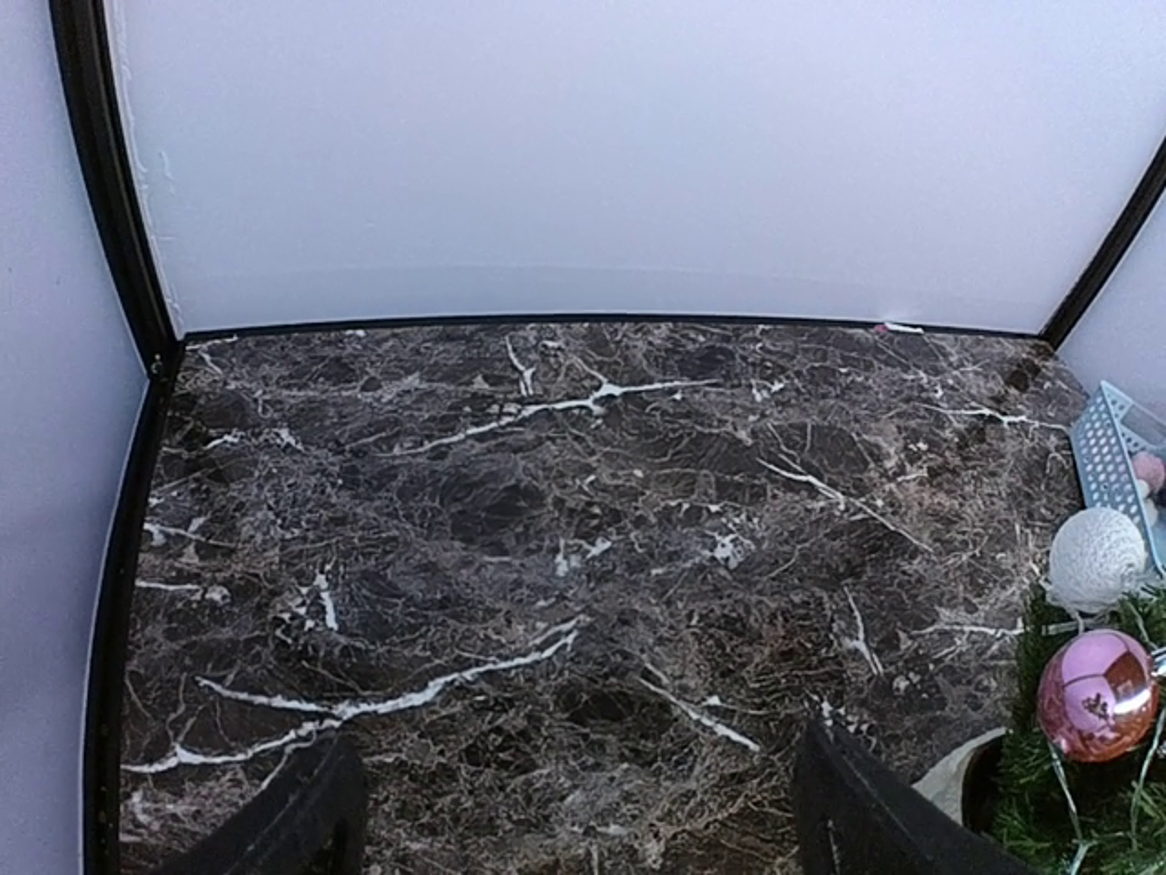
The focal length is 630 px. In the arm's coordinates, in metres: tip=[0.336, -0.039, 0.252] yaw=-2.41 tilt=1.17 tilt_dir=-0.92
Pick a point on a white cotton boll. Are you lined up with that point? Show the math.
White cotton boll: at (1099, 556)
Going straight down, the gripper lands at: (493, 863)
Error right in the picture ~ 0.238 m
Error up in the picture ~ 0.075 m
Picture right, in the arm's axes = (cos(yaw), sin(yaw)) = (cos(-2.41), sin(-2.41)) = (-0.744, -0.668)
Picture up, in the arm's axes = (-sin(yaw), cos(yaw)) = (0.668, -0.744)
Move = error right * picture right + error up * picture up = 0.238 * (-0.744, -0.668) + 0.075 * (0.668, -0.744) = (-0.127, -0.215) m
Goal = tip + move = (0.336, -0.039) + (-0.127, -0.215) = (0.209, -0.254) m
Length of the move = sqrt((-0.127)**2 + (-0.215)**2) = 0.250 m
Lined up (within 0.02 m)? 0.250 >= 0.02, so no
